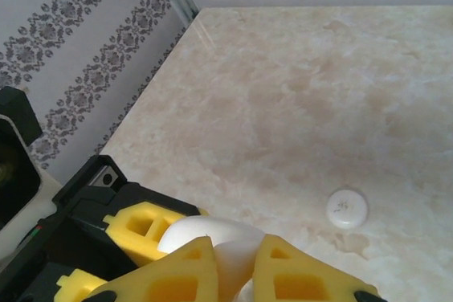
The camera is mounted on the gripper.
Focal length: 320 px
The physical width of the flat white disc at (347, 208) comes out to 4.9 centimeters.
